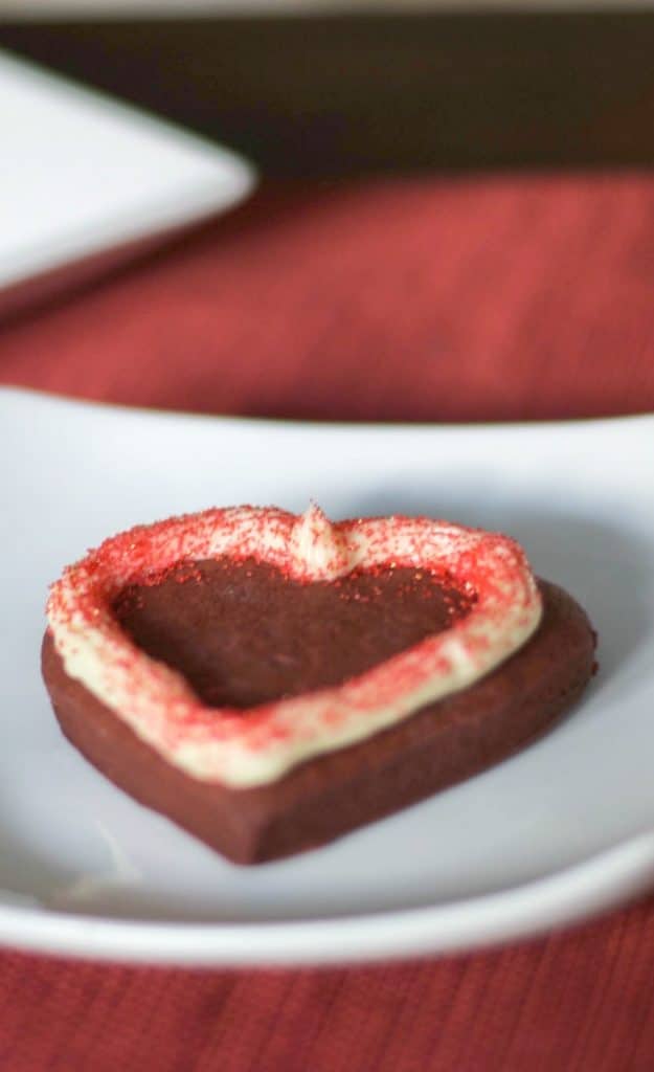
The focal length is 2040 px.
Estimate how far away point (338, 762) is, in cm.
24.7
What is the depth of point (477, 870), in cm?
24.5
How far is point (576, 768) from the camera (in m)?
0.260
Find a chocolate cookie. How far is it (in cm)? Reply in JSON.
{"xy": [305, 657], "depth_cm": 26.1}
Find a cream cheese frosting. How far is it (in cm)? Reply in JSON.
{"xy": [305, 561], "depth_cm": 27.8}
